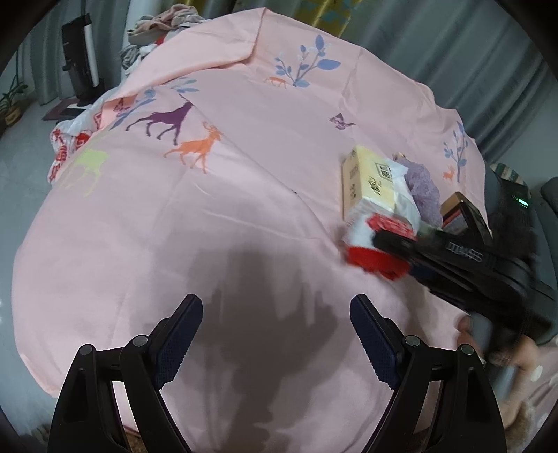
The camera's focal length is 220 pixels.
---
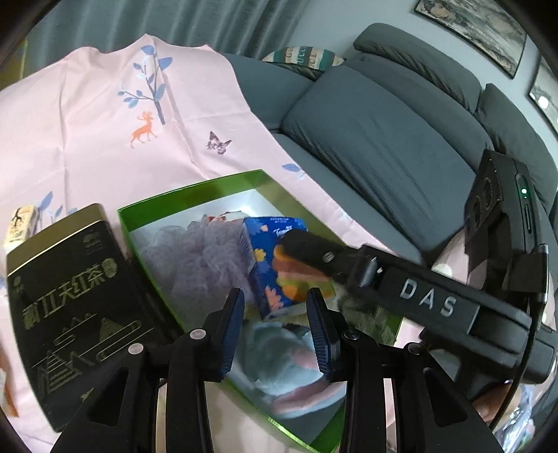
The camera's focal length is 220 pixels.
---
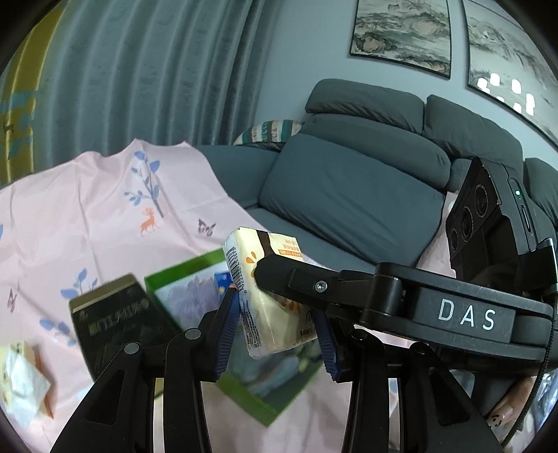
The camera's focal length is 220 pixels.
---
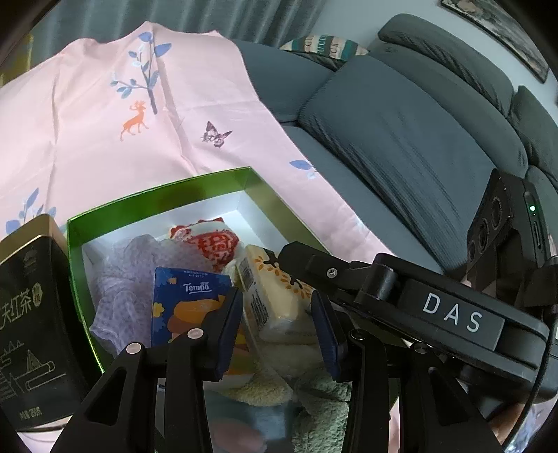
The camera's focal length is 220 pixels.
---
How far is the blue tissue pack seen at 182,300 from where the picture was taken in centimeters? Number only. 10.5
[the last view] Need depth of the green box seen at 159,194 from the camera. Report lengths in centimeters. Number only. 17.5
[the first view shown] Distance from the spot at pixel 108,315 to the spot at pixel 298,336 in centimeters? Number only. 15.0
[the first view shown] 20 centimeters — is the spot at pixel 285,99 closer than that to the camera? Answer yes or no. No.
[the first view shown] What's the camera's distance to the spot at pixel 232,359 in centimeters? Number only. 13.5
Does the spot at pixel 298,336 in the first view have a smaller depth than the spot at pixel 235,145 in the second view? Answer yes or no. Yes.
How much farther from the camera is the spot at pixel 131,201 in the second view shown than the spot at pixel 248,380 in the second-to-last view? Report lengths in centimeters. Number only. 5.8
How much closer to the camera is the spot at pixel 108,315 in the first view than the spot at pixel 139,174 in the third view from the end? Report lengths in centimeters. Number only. 17.5
